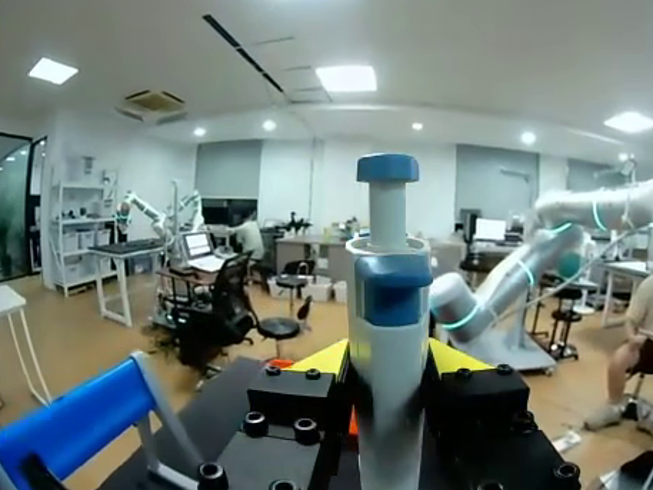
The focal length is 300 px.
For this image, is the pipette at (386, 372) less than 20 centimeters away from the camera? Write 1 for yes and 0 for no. 1
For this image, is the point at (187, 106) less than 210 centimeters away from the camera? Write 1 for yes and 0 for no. 0
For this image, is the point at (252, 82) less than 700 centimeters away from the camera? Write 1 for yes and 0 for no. 1
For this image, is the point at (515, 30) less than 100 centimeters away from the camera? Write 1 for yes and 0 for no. 0
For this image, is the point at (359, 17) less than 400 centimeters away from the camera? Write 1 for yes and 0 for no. 1
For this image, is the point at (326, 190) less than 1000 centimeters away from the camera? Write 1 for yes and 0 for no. 1
